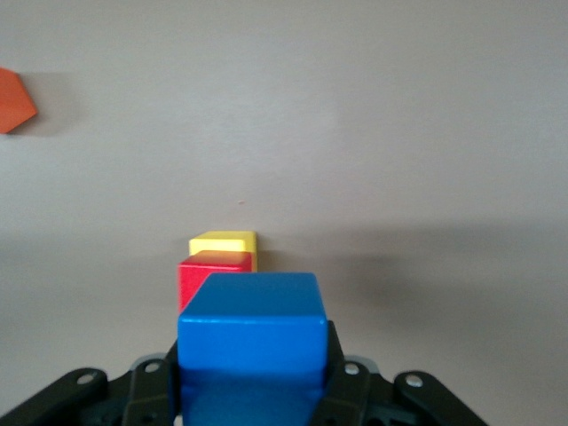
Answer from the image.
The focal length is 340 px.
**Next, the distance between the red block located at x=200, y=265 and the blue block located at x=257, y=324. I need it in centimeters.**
16.2 centimeters

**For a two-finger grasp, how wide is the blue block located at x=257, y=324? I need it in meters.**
0.049 meters

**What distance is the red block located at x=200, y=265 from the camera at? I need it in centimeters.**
26.3 centimeters

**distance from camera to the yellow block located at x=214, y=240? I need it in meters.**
0.309 meters

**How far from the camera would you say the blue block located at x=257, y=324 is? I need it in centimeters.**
11.1 centimeters

